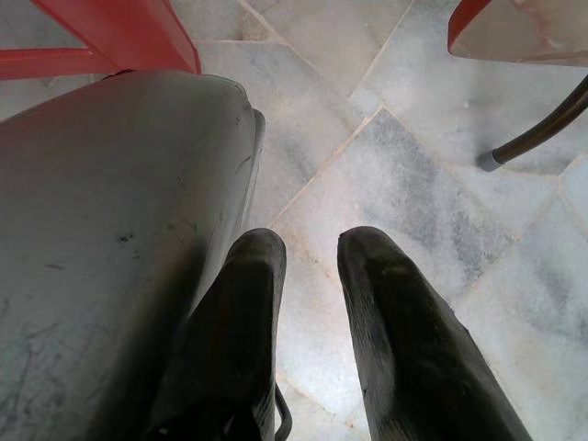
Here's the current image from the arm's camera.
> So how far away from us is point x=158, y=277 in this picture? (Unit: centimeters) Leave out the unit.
8.0
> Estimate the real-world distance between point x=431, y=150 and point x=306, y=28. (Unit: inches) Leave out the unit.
9.5
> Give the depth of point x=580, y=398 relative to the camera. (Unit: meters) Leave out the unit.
0.565
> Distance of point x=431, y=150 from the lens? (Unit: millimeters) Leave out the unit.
528
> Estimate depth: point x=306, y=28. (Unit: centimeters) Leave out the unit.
49.8
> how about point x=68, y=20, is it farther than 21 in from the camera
no
